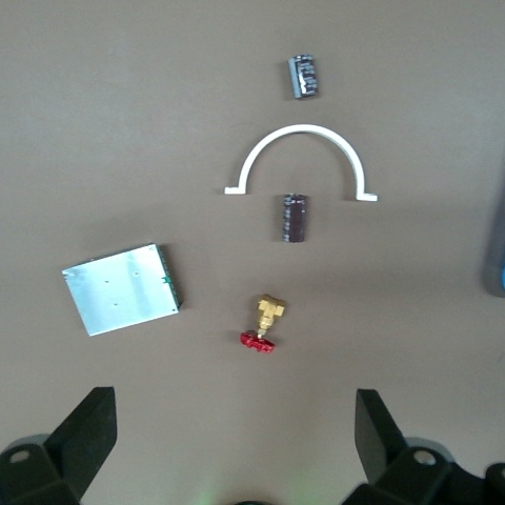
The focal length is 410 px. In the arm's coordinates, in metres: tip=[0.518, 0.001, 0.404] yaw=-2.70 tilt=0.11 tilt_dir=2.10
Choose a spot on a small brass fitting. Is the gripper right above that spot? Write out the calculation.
Small brass fitting: pixel (270, 307)
Spot straight below the gripper: (250, 244)
Gap right in the image ~ 0.027 m
Gap up in the image ~ -0.087 m
Image right, in the arm's axes = (cos(yaw), sin(yaw)) = (cos(-2.70), sin(-2.70)) = (-0.904, -0.427)
Image up, in the arm's axes = (-sin(yaw), cos(yaw)) = (0.427, -0.904)
Move = gap right * image right + gap up * image up = 0.027 * (-0.904, -0.427) + (-0.087) * (0.427, -0.904) = (-0.062, 0.067) m
Goal = tip + move = (0.518, 0.001) + (-0.062, 0.067) = (0.456, 0.068) m
Distance to move = sqrt((-0.062)**2 + 0.067**2) = 0.091 m
Lined up (within 0.02 m)? 0.091 >= 0.02, so no
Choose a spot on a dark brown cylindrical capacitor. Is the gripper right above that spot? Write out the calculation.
Dark brown cylindrical capacitor: pixel (294, 202)
Spot straight below the gripper: (250, 244)
Gap right in the image ~ 0.059 m
Gap up in the image ~ 0.059 m
Image right, in the arm's axes = (cos(yaw), sin(yaw)) = (cos(-2.70), sin(-2.70)) = (-0.904, -0.427)
Image up, in the arm's axes = (-sin(yaw), cos(yaw)) = (0.427, -0.904)
Move = gap right * image right + gap up * image up = 0.059 * (-0.904, -0.427) + 0.059 * (0.427, -0.904) = (-0.028, -0.079) m
Goal = tip + move = (0.518, 0.001) + (-0.028, -0.079) = (0.490, -0.078) m
Distance to move = sqrt((-0.028)**2 + (-0.079)**2) = 0.084 m
Lined up (within 0.02 m)? 0.084 >= 0.02, so no
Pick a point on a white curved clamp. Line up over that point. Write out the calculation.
White curved clamp: pixel (296, 128)
Spot straight below the gripper: (250, 244)
Gap right in the image ~ 0.062 m
Gap up in the image ~ 0.150 m
Image right, in the arm's axes = (cos(yaw), sin(yaw)) = (cos(-2.70), sin(-2.70)) = (-0.904, -0.427)
Image up, in the arm's axes = (-sin(yaw), cos(yaw)) = (0.427, -0.904)
Move = gap right * image right + gap up * image up = 0.062 * (-0.904, -0.427) + 0.150 * (0.427, -0.904) = (0.008, -0.162) m
Goal = tip + move = (0.518, 0.001) + (0.008, -0.162) = (0.526, -0.161) m
Distance to move = sqrt(0.008**2 + (-0.162)**2) = 0.162 m
Lined up before the move (within 0.02 m)? 0.162 >= 0.02, so no
